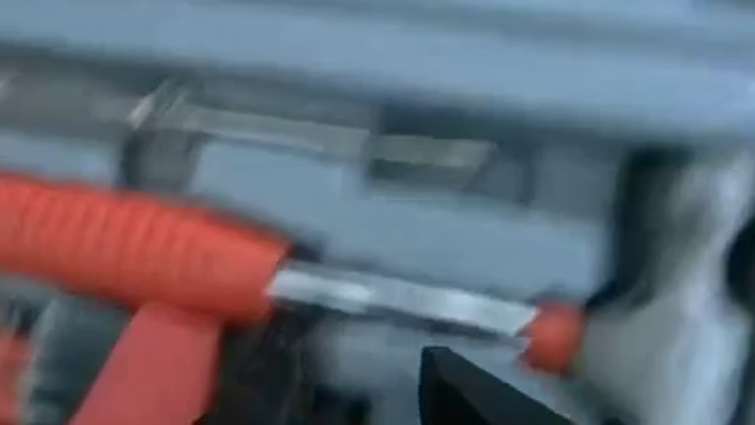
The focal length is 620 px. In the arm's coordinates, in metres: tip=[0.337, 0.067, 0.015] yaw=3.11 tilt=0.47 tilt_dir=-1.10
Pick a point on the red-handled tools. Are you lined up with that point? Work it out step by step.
Red-handled tools: pixel (63, 239)
Spot straight below the gripper: (376, 371)
Error right in the image: about -0.062 m
Error up in the image: about 0.025 m
Image right, in the arm's axes = (cos(yaw), sin(yaw)) = (cos(3.11), sin(3.11)) = (-1.000, 0.032)
Image up, in the arm's axes = (-sin(yaw), cos(yaw)) = (-0.032, -1.000)
Move = error right * image right + error up * image up = -0.062 * (-1.000, 0.032) + 0.025 * (-0.032, -1.000) = (0.061, -0.027) m
New position = tip + move = (0.337, 0.067) + (0.061, -0.027) = (0.398, 0.040) m
Length of the move = sqrt(0.061^2 + (-0.027)^2) = 0.067 m
Lined up (within 0.02 m)? 0.067 >= 0.02, so no
